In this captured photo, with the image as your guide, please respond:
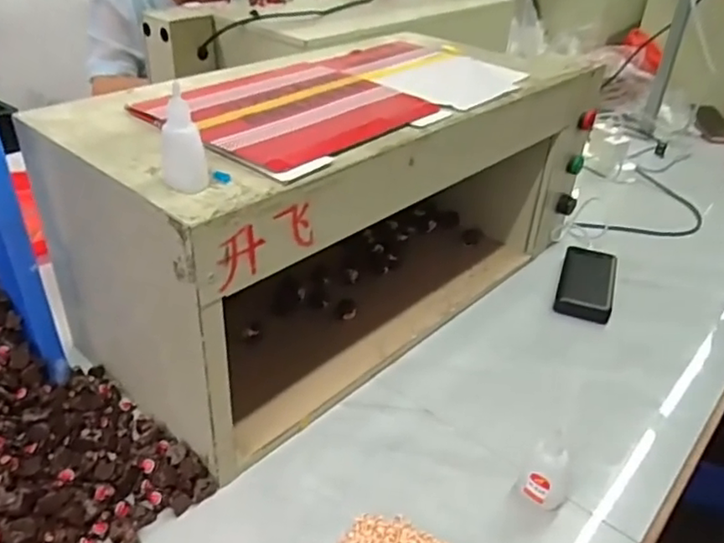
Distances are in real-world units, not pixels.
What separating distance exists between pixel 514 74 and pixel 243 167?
0.409 m

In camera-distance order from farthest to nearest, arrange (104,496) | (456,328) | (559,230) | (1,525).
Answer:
(559,230)
(456,328)
(104,496)
(1,525)

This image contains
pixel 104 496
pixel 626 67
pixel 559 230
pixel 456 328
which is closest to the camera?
pixel 104 496

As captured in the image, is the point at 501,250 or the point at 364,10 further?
the point at 364,10

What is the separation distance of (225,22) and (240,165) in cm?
58.7

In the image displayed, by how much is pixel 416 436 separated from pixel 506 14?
0.951 m

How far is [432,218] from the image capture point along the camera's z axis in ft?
3.207

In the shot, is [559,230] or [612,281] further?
[559,230]

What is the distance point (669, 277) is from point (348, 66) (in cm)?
55.8

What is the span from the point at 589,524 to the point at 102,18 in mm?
1274

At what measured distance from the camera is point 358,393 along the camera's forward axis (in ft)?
2.227

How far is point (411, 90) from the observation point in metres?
0.665

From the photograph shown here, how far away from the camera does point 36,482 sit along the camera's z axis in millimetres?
527

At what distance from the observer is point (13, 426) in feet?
1.876

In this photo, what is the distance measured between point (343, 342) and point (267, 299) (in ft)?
0.358

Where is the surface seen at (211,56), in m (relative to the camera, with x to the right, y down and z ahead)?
(-0.244, -0.348, 0.991)

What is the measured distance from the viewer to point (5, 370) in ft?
1.956

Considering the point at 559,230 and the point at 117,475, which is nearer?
the point at 117,475

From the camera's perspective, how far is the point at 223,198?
1.503 ft

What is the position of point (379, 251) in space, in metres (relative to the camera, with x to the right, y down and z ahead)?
(0.024, -0.028, 0.876)

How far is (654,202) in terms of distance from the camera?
43.30 inches

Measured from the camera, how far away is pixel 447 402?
0.674m

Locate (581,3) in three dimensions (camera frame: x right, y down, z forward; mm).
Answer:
(571, -698, 1595)
